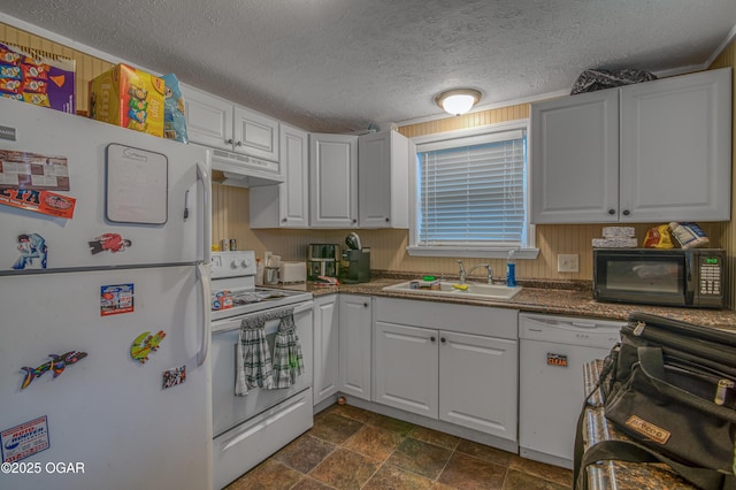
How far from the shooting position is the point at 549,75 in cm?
216

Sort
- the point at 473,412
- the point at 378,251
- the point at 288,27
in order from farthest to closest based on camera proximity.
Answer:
the point at 378,251 > the point at 473,412 > the point at 288,27

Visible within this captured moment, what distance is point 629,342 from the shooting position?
2.48 ft

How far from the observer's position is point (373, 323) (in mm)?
2457

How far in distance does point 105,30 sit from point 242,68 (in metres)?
0.65

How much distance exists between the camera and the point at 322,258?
3016mm

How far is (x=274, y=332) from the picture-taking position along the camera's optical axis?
6.75ft

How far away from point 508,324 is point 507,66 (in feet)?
4.99

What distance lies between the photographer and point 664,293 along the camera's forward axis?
1.81 meters

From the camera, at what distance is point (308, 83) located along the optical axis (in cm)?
228

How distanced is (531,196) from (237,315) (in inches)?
76.1

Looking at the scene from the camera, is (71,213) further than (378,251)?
No

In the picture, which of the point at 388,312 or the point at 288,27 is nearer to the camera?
the point at 288,27

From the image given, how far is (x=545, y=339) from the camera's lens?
1.88 m

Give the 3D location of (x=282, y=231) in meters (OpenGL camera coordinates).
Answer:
(-0.76, 0.12, -3.08)

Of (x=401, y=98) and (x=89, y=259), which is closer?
(x=89, y=259)

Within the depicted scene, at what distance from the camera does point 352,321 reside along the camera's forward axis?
2.55 metres

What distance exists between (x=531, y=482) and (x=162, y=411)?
1.81 meters

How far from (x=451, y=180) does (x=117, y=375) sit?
2.50m

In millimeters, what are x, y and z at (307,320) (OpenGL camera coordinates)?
(-403, -503, -2301)

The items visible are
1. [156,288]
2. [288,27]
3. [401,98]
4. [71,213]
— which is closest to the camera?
[71,213]

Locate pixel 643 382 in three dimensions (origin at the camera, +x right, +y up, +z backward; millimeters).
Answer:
(530, -264, -664)

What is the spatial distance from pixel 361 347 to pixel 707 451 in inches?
82.3
